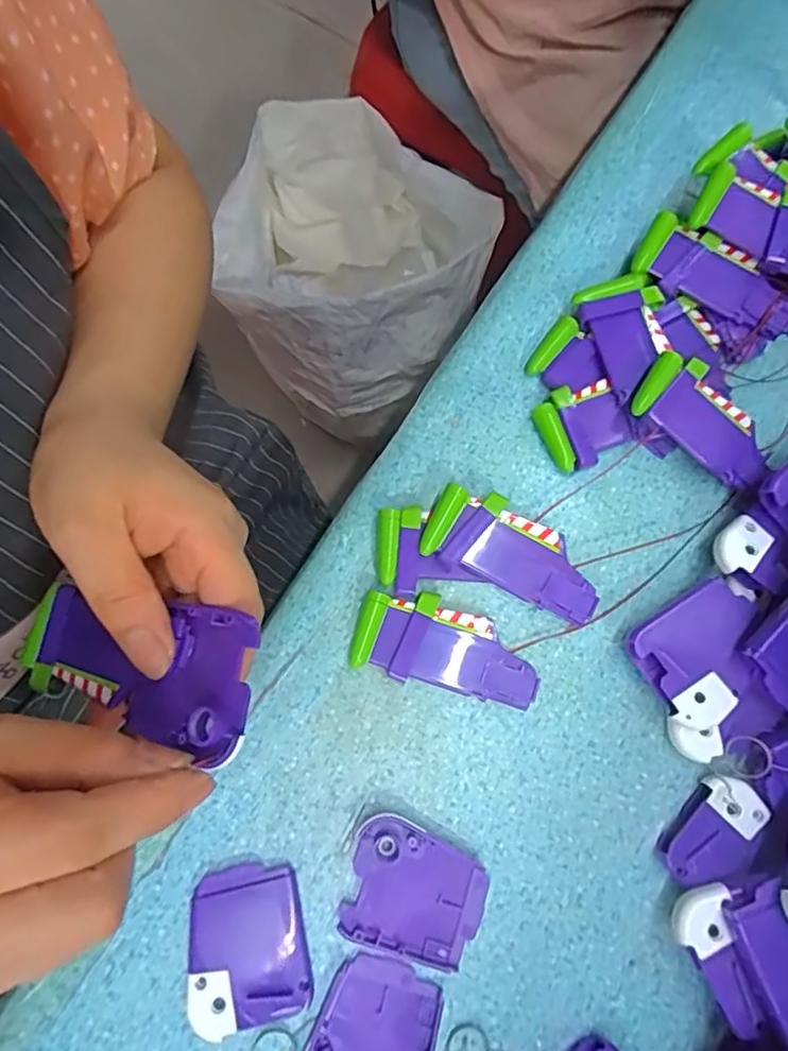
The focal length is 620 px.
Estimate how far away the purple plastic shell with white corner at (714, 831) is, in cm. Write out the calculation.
Edge pixels: (751, 786), (681, 885)
True span ~ 5.5 cm
Span in pixels = sqrt((751 - 681)**2 + (885 - 786)**2) = 121 px
Distance = focal length * true span / span in pixels = 620 * 5.5 / 121 = 28.2 cm
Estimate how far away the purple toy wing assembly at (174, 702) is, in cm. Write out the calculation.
Edge pixels: (35, 612), (249, 702)
True span ~ 9.0 cm
Span in pixels = sqrt((249 - 35)**2 + (702 - 612)**2) = 232 px
Distance = focal length * true span / span in pixels = 620 * 9.0 / 232 = 24.1 cm
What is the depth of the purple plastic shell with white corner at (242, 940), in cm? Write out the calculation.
Edge pixels: (249, 860), (249, 1029)
True span ~ 7.3 cm
Span in pixels = 1029 - 860 = 169 px
Distance = focal length * true span / span in pixels = 620 * 7.3 / 169 = 26.8 cm
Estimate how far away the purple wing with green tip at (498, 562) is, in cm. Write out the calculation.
Edge pixels: (426, 519), (599, 599)
True span ~ 9.4 cm
Span in pixels = sqrt((599 - 426)**2 + (599 - 519)**2) = 191 px
Distance = focal length * true span / span in pixels = 620 * 9.4 / 191 = 30.5 cm
